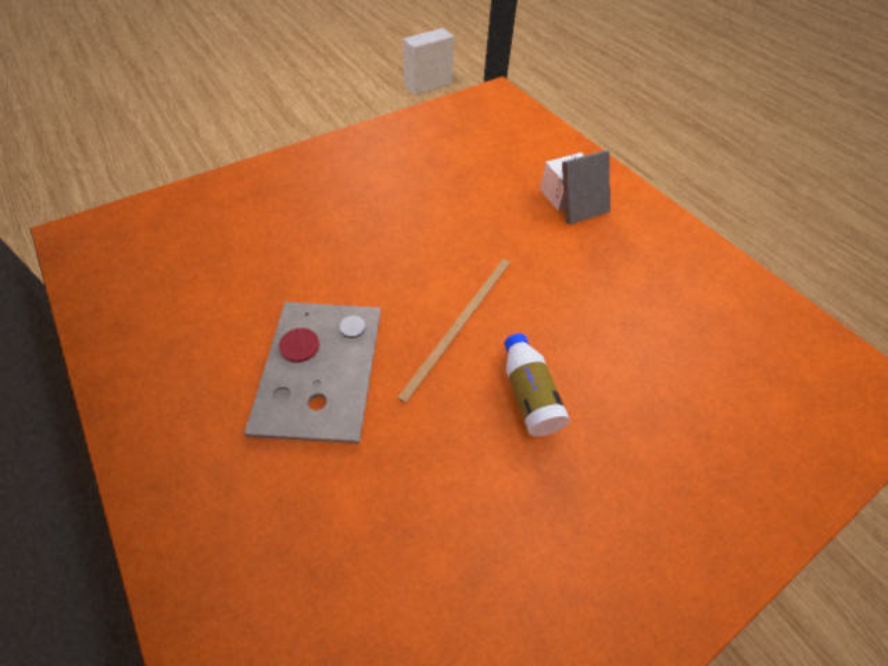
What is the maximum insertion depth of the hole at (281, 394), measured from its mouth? 0.5 cm
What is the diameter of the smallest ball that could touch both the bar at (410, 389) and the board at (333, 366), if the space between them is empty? 3.8 cm
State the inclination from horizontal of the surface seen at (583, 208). 61°
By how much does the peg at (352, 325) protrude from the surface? 0.6 cm
